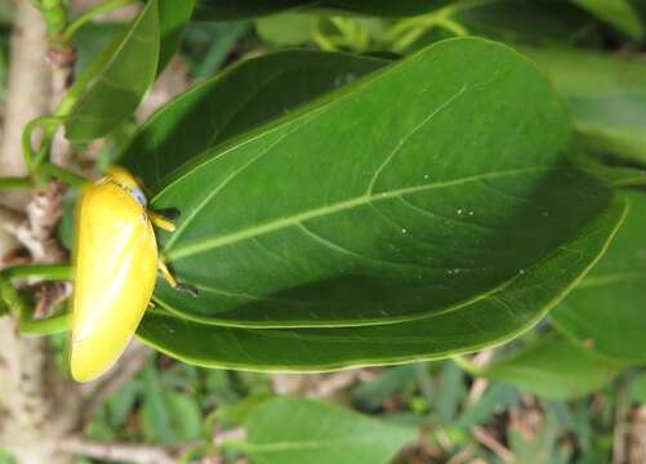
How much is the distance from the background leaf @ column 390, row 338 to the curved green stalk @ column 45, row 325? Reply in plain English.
Straight-line distance, the background leaf @ column 390, row 338 to the curved green stalk @ column 45, row 325: 2.7cm.
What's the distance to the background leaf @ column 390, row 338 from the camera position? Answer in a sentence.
The image puts the background leaf @ column 390, row 338 at a depth of 9.4cm.
